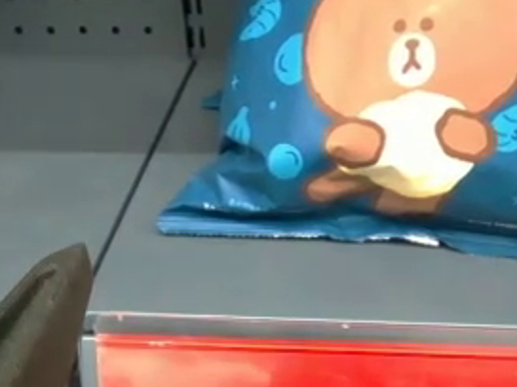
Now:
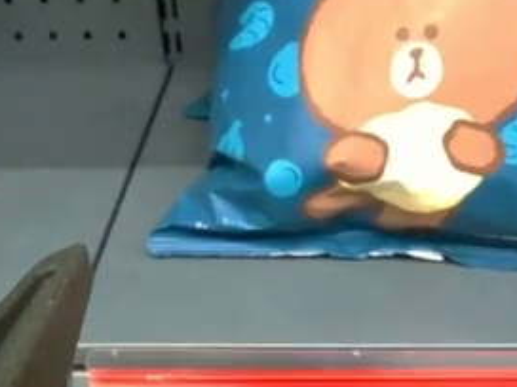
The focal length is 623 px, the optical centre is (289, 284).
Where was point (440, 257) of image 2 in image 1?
[435, 242]
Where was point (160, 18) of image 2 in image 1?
[185, 13]
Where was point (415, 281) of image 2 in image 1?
[410, 264]
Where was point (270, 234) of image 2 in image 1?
[274, 216]
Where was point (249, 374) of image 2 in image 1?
[248, 343]
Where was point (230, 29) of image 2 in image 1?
[242, 21]
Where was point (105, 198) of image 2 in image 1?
[122, 180]
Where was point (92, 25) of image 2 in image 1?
[119, 20]
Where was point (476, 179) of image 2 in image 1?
[467, 165]
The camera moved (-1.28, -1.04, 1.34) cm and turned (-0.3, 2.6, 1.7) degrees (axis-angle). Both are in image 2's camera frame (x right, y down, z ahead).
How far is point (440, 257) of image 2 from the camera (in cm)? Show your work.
In image 1: (435, 242)
Lens distortion: small
Corrected for the turn = (435, 242) rotated by (0.3, -2.6, -1.7) degrees = (404, 235)
Parallax in x = 404 - 440 = -36 px
Pixels from centre = 404 - 289 = 115 px
Depth = (focal length * move right - pixels from centre * move ahead) / parallax = (623 * (-1.28) - 115 * 1.34) / (-36) = (-797.44 - 154.1) / (-36) = -951.54 / (-36) = 26.4 cm
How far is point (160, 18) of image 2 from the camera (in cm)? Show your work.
In image 1: (185, 13)
Lens distortion: small
Corrected for the turn = (185, 13) rotated by (0.3, -2.6, -1.7) degrees = (147, 10)
Parallax in x = 147 - 160 = -13 px
Pixels from centre = 147 - 289 = -142 px
Depth = (focal length * move right - pixels from centre * move ahead) / parallax = (623 * (-1.28) - (-142) * 1.34) / (-13) = (-797.44 - (-190.28)) / (-13) = -607.16 / (-13) = 46.7 cm
